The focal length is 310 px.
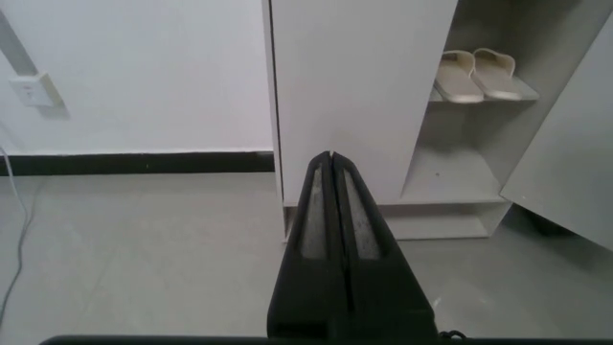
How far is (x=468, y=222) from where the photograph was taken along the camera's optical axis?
2.614 feet

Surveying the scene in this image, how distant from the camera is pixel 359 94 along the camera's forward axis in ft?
1.625

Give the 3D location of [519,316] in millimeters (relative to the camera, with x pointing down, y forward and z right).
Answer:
(296, 659, 452)

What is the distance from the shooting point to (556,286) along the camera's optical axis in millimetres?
712

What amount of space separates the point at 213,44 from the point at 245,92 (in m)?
0.132

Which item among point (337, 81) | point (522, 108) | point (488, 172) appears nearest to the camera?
point (337, 81)

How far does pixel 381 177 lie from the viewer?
627mm

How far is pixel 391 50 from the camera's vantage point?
0.452 meters

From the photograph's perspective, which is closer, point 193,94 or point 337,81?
point 337,81

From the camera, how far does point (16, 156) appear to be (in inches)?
34.95

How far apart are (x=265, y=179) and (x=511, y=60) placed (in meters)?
0.650

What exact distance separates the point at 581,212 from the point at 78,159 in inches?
47.68

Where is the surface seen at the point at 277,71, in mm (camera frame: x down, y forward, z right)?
(-151, 457, -39)

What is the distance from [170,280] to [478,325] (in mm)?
664

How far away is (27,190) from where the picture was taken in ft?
2.928

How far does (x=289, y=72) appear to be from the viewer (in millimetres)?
461

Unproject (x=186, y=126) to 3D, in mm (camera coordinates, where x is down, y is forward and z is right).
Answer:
(-134, 848, -317)

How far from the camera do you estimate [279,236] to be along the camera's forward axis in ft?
2.583

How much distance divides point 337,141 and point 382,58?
0.508 feet

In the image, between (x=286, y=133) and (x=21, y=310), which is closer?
(x=286, y=133)

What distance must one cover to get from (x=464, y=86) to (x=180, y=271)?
2.322 ft

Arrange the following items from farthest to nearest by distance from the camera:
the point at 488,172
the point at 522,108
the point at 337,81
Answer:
1. the point at 488,172
2. the point at 522,108
3. the point at 337,81
